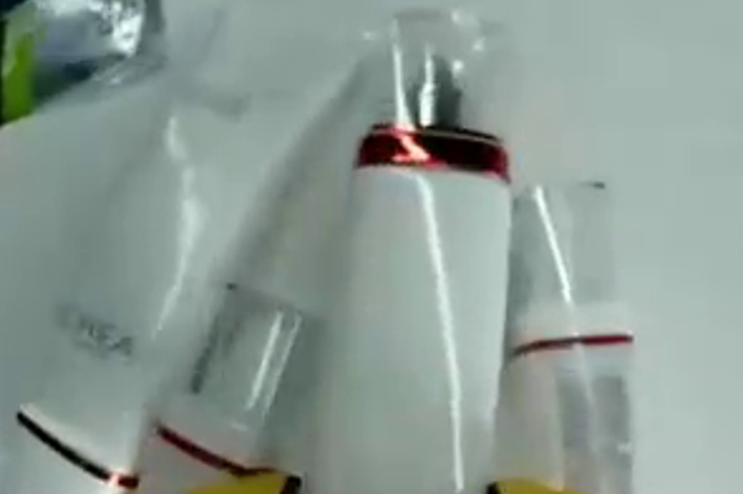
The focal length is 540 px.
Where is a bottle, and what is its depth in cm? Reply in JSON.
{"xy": [406, 384], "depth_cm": 9.5}
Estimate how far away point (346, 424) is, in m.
0.094
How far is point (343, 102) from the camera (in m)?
0.164
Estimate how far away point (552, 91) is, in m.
0.168
